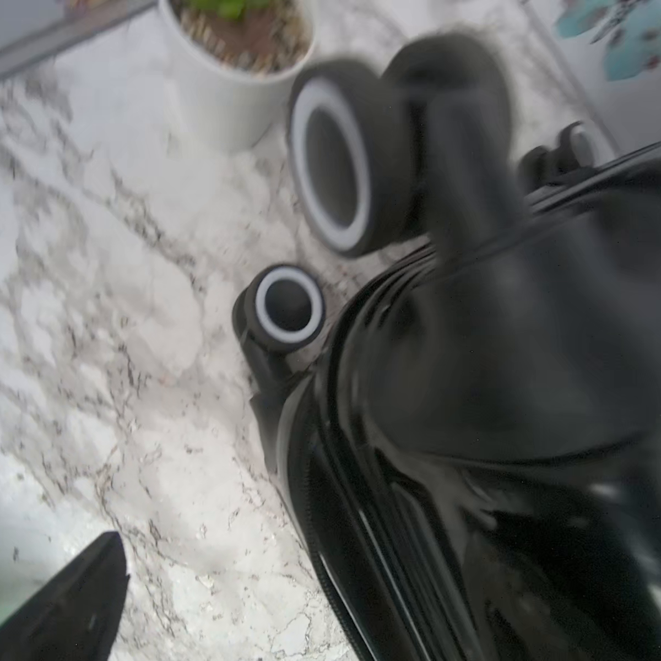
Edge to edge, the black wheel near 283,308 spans 5 centimeters.
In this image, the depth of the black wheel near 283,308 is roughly 22 centimeters.
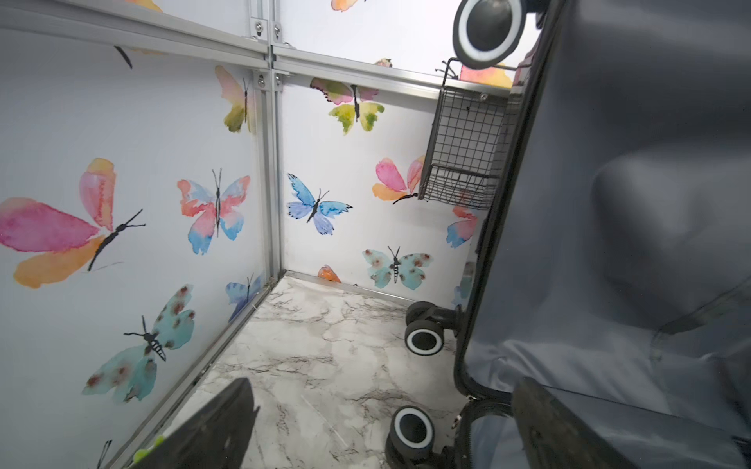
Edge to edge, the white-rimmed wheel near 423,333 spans 5 centimeters.
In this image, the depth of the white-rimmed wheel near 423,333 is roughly 36 centimeters.
